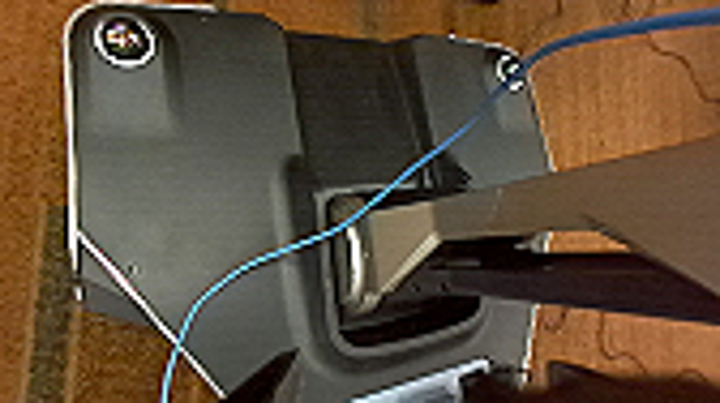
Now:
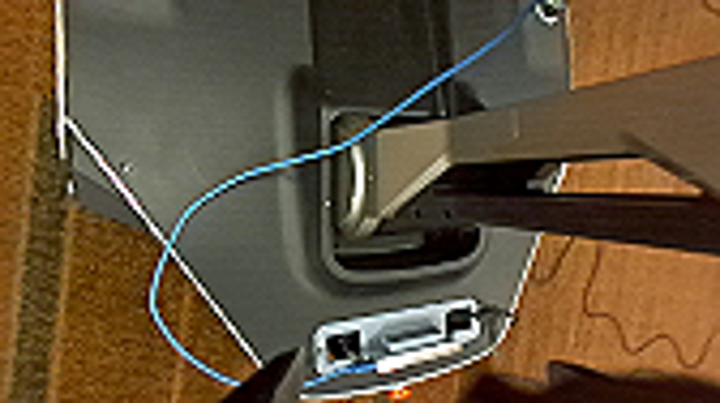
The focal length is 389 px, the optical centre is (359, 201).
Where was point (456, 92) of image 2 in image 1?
[438, 160]
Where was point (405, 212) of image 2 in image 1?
[404, 286]
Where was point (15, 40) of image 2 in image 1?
[24, 156]
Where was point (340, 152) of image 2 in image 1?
[338, 233]
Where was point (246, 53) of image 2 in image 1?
[241, 151]
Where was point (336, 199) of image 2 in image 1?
[337, 278]
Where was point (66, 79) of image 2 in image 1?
[78, 198]
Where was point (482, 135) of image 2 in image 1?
[463, 214]
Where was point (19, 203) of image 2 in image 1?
[25, 310]
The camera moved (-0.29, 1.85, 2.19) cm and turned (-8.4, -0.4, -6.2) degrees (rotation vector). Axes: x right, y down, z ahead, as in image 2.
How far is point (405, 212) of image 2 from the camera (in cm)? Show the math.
Match in image 1: (404, 286)
Lens distortion: small
Corrected for the turn = (404, 286) rotated by (8.4, 0.4, 6.2) degrees = (400, 232)
Parallax in y = 232 - 212 = 20 px
Pixels from centre = 232 - 201 = 31 px
Depth = (focal length * move down - pixels from centre * move ahead) / parallax = (389 * 1.85 - 31 * 2.19) / 20 = (719.65 - 67.89) / 20 = 651.76 / 20 = 32.6 cm
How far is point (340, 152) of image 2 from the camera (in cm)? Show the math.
Match in image 1: (338, 233)
Lens distortion: small
Corrected for the turn = (338, 233) rotated by (8.4, 0.4, 6.2) degrees = (340, 174)
Parallax in y = 174 - 152 = 22 px
Pixels from centre = 174 - 201 = -27 px
Depth = (focal length * move down - pixels from centre * move ahead) / parallax = (389 * 1.85 - (-27) * 2.19) / 22 = (719.65 - (-59.13)) / 22 = 778.78 / 22 = 35.4 cm
